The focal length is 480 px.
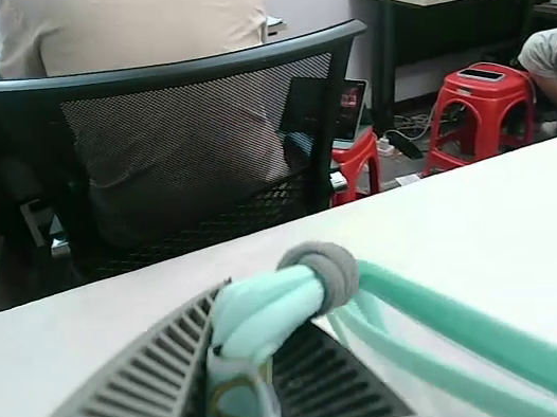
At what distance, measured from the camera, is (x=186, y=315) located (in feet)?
0.357

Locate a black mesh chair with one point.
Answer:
[172,144]

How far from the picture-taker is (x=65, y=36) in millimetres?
647

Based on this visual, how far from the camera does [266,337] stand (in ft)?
0.331

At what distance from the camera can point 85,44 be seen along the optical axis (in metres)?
0.655

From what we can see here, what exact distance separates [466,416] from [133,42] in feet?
1.964

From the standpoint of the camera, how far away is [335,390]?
0.308 ft

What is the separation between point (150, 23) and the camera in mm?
666

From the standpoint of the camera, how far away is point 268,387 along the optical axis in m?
0.099

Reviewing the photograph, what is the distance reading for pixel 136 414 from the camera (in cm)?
8.3

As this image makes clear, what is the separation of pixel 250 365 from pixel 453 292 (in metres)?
0.390

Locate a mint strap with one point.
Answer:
[456, 327]

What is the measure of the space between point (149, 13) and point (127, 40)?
0.050 m

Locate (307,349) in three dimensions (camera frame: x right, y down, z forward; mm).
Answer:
(6, 30, 104)

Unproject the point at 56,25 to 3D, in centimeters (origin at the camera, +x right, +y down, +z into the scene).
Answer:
(-30.3, -24.9, 63.8)

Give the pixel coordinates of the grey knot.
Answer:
[321,269]
